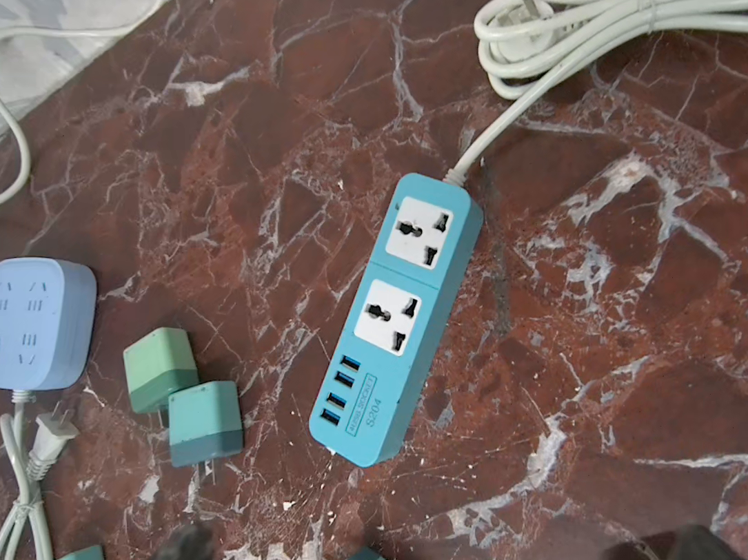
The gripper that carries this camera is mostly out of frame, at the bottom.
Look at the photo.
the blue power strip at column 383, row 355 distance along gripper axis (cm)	16.1
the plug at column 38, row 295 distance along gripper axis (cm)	26.5
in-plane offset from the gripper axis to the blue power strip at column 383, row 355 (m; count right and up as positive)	(-0.028, -0.070)
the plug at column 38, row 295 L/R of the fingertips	left
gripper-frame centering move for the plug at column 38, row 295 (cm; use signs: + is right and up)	(-31.0, -8.9)
